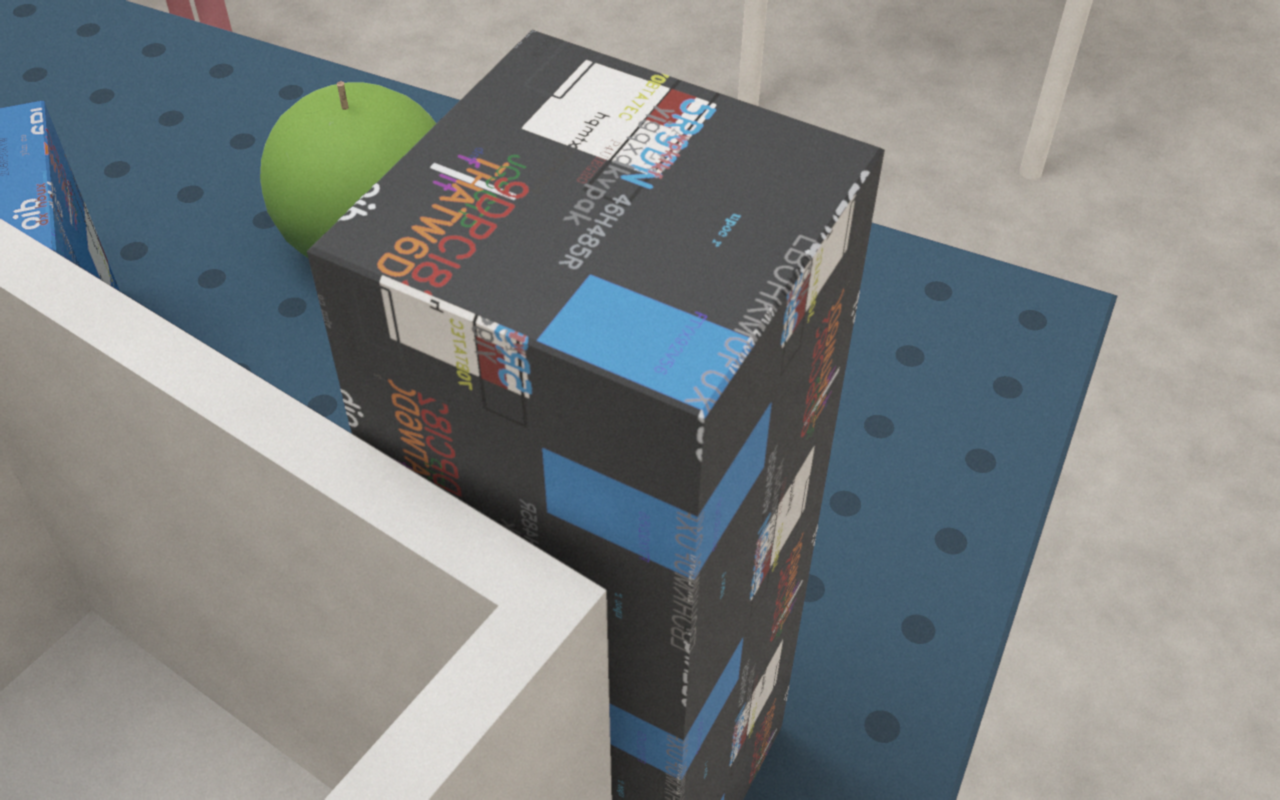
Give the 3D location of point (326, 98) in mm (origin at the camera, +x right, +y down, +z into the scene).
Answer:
(-110, -106, 487)

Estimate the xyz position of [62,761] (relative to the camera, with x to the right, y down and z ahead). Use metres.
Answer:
(-0.162, 0.102, 0.391)

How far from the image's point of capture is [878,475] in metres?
0.46

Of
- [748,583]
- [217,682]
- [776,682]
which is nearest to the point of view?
[748,583]

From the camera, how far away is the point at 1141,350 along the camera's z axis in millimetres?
1589

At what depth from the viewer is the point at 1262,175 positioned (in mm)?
1786

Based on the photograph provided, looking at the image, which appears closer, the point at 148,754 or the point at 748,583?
the point at 748,583

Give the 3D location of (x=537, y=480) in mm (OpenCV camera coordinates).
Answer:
(-17, 14, 235)

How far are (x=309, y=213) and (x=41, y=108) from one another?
90 mm

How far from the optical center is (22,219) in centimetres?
41.1

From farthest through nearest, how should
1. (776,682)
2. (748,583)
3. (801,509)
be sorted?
(776,682) > (801,509) > (748,583)

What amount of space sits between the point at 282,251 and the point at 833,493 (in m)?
0.23

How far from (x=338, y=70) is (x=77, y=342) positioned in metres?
0.35

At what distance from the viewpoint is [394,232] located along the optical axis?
223 mm

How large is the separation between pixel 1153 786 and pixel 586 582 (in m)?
1.16

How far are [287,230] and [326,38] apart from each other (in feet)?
5.17

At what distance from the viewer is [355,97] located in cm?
48.7

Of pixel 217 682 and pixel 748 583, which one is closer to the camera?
pixel 748 583

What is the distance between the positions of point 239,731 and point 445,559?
0.632 feet

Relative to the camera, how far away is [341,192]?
18.66 inches

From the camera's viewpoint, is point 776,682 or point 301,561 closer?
point 301,561

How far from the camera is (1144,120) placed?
1.86 m

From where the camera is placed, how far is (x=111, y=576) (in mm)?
379
